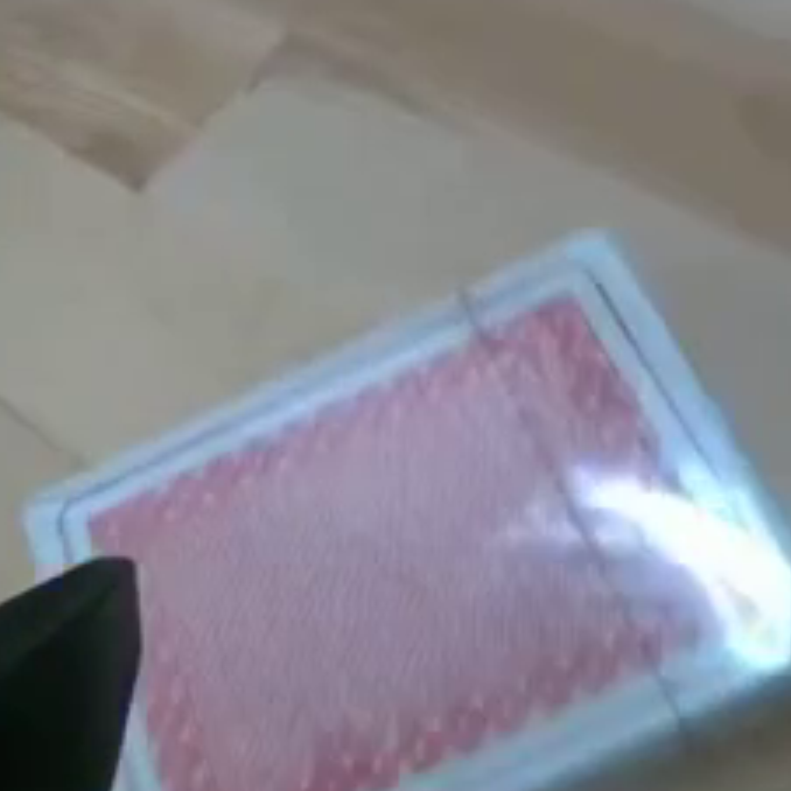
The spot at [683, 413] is 0.7 inches above the table.
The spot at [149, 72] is 0.0 inches above the table.
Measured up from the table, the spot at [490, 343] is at 0.7 inches.
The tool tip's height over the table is 1.9 inches.
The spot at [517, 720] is 0.7 inches above the table.
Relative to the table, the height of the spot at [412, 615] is 0.7 inches.
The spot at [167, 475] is 0.6 inches above the table.
